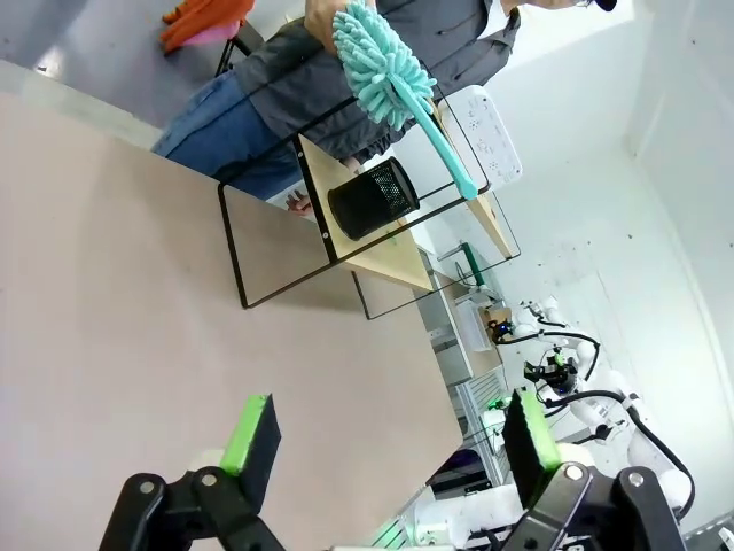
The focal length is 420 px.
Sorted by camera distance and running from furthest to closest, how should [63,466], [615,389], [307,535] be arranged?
[615,389] → [307,535] → [63,466]

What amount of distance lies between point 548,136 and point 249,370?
307.1cm

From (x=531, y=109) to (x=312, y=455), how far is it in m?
2.67

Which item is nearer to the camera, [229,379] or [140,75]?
[229,379]

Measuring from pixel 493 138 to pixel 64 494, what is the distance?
595 mm

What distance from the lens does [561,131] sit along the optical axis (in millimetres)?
2807

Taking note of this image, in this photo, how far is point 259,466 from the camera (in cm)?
11.0

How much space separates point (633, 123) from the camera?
2754 millimetres

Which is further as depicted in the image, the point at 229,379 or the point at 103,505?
the point at 229,379

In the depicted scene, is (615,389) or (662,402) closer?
(615,389)

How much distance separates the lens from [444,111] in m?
0.48

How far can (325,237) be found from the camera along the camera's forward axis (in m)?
0.51

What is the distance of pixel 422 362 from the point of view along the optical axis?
3.642 feet

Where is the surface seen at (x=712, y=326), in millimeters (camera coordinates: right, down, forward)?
(2926, 381, 2640)

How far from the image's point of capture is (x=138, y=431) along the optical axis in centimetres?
34.0

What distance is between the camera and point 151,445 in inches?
13.60

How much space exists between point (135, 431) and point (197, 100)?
2.483ft

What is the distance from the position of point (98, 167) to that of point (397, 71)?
355mm

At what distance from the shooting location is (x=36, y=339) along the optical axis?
0.28 meters

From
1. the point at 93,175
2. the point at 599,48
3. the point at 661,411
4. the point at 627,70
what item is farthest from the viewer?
the point at 661,411

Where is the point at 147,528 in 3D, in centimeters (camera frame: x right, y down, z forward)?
(-5.1, 5.7, 7.5)

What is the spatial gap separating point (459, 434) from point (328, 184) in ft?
2.90

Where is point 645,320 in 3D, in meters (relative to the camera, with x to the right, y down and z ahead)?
(2.352, 0.332, 2.970)
